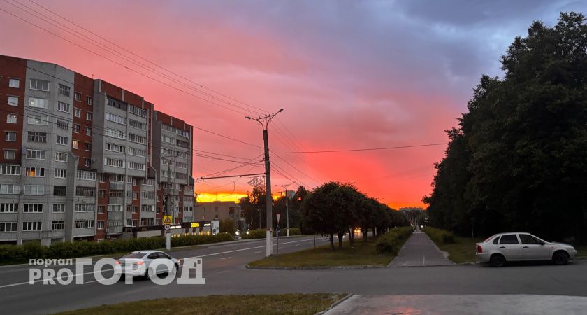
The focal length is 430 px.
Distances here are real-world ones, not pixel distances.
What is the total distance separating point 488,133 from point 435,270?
13146 mm

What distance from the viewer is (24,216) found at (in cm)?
6281

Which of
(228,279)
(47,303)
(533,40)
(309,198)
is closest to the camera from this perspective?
(47,303)

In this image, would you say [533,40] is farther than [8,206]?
No

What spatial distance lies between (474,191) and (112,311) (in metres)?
28.5

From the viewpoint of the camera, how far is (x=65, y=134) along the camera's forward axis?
70.0 m

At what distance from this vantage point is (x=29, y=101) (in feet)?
212

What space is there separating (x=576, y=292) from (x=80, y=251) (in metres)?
38.1

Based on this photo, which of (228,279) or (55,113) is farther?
(55,113)

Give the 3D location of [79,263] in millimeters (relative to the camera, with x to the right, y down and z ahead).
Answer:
(-15611, 7716, 31078)

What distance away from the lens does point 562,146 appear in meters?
22.8

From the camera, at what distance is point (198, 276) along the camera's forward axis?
21078mm

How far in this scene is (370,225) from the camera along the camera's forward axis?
4578 cm

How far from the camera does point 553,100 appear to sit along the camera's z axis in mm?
23172

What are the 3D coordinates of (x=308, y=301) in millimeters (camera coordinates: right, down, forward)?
(401, 3831, 11375)

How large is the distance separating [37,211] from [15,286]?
175 feet

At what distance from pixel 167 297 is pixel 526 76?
80.8 feet

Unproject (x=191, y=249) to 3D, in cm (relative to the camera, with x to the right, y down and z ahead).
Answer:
(-1156, 1045, 4850)

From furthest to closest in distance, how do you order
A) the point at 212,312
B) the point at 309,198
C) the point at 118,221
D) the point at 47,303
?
the point at 118,221 > the point at 309,198 > the point at 47,303 > the point at 212,312

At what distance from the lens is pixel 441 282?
14.5 meters

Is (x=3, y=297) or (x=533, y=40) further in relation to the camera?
(x=533, y=40)

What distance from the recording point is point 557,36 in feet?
86.5

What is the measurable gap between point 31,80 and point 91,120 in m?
13.1
